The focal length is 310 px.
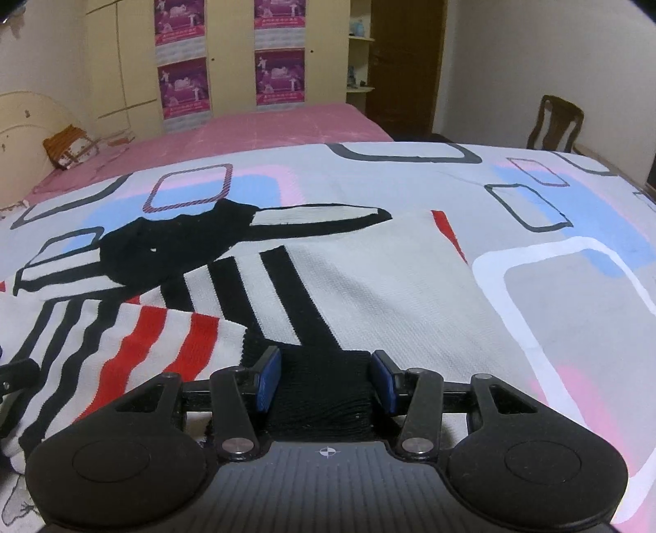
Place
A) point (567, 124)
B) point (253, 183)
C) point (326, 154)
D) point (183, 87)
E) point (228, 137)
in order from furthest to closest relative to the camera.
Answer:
point (183, 87) → point (567, 124) → point (228, 137) → point (326, 154) → point (253, 183)

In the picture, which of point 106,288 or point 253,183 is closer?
point 106,288

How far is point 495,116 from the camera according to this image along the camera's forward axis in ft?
7.25

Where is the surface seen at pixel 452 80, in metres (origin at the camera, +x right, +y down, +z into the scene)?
(1.346, -2.206, 2.611)

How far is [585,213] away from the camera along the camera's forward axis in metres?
0.34

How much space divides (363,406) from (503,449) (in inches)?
3.26

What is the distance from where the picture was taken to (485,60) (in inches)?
80.59

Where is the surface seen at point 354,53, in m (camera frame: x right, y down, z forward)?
(0.234, -2.161, 2.290)

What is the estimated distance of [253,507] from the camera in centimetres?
3.9

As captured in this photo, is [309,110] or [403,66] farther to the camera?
[403,66]

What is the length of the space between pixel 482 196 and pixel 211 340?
0.35 meters

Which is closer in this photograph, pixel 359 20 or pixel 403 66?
pixel 359 20

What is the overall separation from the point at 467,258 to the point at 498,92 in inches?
112.76

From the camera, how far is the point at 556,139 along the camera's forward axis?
1.62 m

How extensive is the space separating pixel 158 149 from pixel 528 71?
277.3 cm

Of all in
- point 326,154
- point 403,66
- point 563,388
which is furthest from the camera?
point 403,66

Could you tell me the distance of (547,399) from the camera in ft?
0.48

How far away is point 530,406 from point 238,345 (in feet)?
0.49

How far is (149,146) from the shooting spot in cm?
148.8

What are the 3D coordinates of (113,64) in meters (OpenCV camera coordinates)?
(-1.677, -1.694, 1.453)

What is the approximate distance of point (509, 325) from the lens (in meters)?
0.20

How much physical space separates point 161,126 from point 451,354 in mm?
2645

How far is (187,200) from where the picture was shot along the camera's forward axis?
31.9 cm
